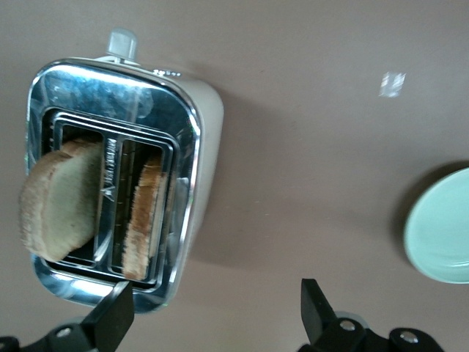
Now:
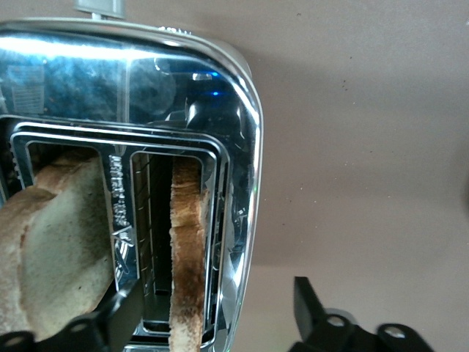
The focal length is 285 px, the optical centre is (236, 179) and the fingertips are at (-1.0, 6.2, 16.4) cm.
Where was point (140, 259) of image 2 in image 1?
[116, 213]
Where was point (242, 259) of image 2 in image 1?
[183, 219]
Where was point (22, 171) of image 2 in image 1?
[55, 141]
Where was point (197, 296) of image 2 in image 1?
[145, 227]
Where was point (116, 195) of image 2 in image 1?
[109, 164]
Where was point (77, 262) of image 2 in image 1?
[75, 206]
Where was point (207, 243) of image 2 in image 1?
[158, 199]
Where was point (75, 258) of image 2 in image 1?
[74, 203]
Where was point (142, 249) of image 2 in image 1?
[119, 211]
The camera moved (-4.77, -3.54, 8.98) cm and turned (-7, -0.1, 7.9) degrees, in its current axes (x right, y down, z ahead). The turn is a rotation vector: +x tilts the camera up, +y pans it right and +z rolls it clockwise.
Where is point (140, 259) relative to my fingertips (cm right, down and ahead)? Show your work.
Match in image 1: (116, 213)
Lens distortion: small
Without the rotation = (116, 213) rotated by (7, 0.1, -7.9) degrees = (121, 194)
Disparity in y = 194 - 259 = -65 px
Pixels from centre = 194 - 179 = 15 px
Depth = (focal length * move down - pixels from centre * move ahead) / disparity = (285 * (-3.54) - 15 * 8.98) / (-65) = (-1008.9 - 134.7) / (-65) = -1143.6 / (-65) = 17.6 cm
Right of the camera = (x - centre x) * depth / focal length = (140 - 236) * 17.6 / 285 = -5.9 cm
Down from the camera = (y - centre y) * depth / focal length = (259 - 179) * 17.6 / 285 = 4.9 cm
From the fingertips = (right, down, depth) - fingertips = (-5.9, 4.9, 17.6) - (-1.0, 6.2, 16.4) = (-4.9, -1.3, 1.2) cm
Would closing now pinch that exact spot? maybe
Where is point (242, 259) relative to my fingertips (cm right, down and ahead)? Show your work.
Match in image 1: (183, 219)
Lens distortion: small
Without the rotation = (183, 219) rotated by (7, 0.1, -7.9) degrees = (188, 191)
Disparity in y = 191 - 259 = -68 px
Pixels from centre = 191 - 179 = 12 px
Depth = (focal length * move down - pixels from centre * move ahead) / disparity = (285 * (-3.54) - 12 * 8.98) / (-68) = (-1008.9 - 107.76) / (-68) = -1116.66 / (-68) = 16.4 cm
Right of the camera = (x - centre x) * depth / focal length = (242 - 236) * 16.4 / 285 = 0.3 cm
Down from the camera = (y - centre y) * depth / focal length = (259 - 179) * 16.4 / 285 = 4.6 cm
From the fingertips = (right, down, depth) - fingertips = (0.3, 4.6, 16.4) - (-1.0, 6.2, 16.4) = (1.3, -1.6, 0.0) cm
Would closing now pinch that exact spot? maybe
